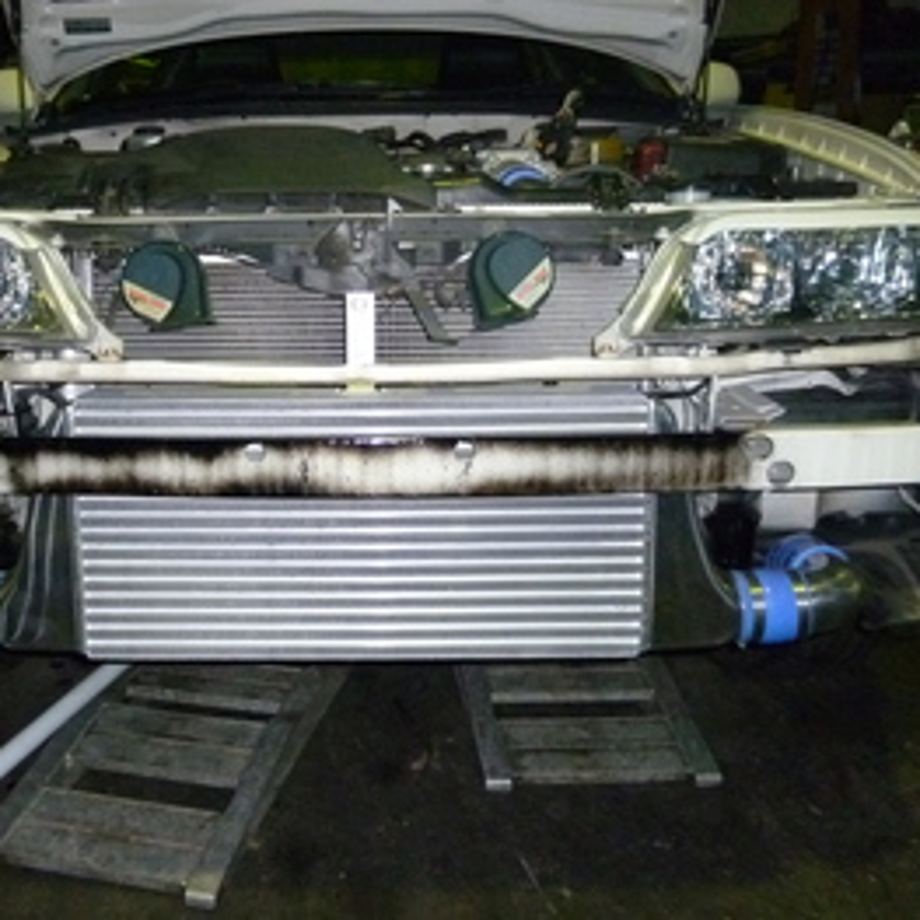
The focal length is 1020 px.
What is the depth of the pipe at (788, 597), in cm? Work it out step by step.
Opposite edges: (734, 591), (861, 591)
Real size ≈ 14.7 cm
Size in the image = 861 − 734 = 127 px
Depth = focal length × real size / size in the image = 1020 × 14.7 / 127 = 118.1 cm
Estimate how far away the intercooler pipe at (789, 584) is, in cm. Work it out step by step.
Opposite edges: (733, 589), (862, 589)
Real size ≈ 14.9 cm
Size in the image = 862 − 733 = 129 px
Depth = focal length × real size / size in the image = 1020 × 14.9 / 129 = 117.8 cm
